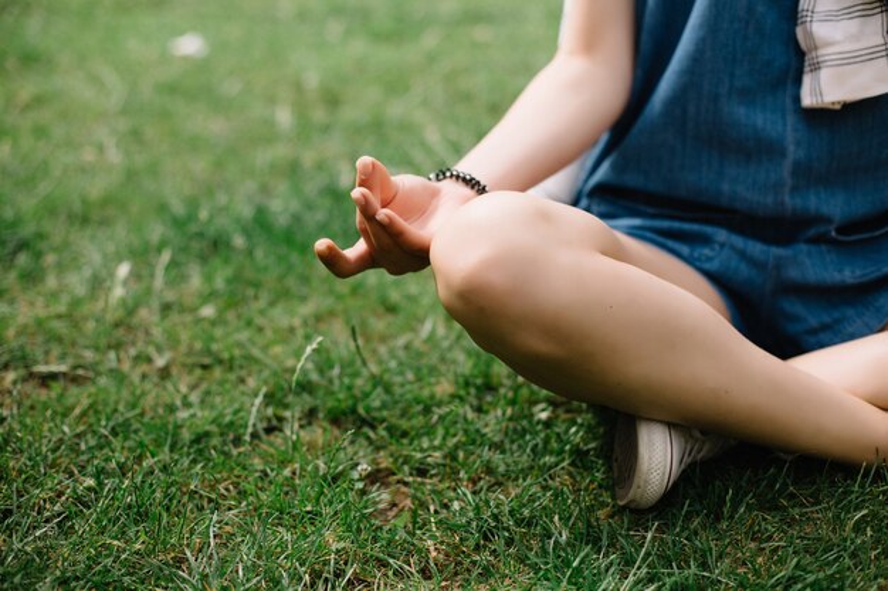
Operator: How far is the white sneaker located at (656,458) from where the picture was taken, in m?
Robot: That's 1.466m.
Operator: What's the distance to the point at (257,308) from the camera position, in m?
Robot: It's roughly 1.949m from the lens.
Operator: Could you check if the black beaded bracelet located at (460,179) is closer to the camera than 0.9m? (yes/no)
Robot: No.
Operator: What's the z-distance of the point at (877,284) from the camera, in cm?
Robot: Approximately 159.6cm.
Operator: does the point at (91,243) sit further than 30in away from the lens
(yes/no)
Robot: Yes.
